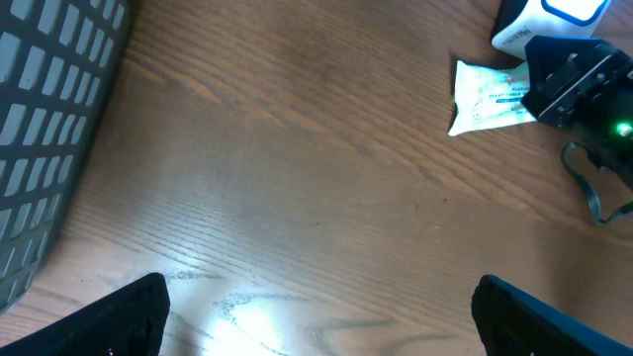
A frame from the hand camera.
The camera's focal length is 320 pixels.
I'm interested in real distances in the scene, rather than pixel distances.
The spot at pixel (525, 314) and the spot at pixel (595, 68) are 259 mm apart.
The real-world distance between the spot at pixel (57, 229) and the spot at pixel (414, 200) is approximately 396 mm.
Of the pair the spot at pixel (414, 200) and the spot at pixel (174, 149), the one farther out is the spot at pixel (414, 200).
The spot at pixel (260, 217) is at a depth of 365 mm.
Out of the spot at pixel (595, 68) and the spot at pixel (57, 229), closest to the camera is the spot at pixel (595, 68).
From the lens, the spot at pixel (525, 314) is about 73 mm away.
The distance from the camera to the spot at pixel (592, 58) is 237 mm.
